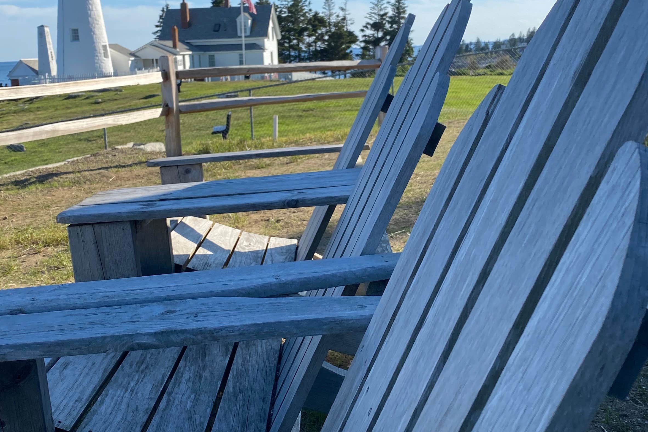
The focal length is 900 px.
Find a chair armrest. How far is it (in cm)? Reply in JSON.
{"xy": [217, 196], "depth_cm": 152.5}
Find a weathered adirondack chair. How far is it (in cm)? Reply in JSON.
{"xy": [230, 388], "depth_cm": 135.7}
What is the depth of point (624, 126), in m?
0.94
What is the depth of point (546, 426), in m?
0.92
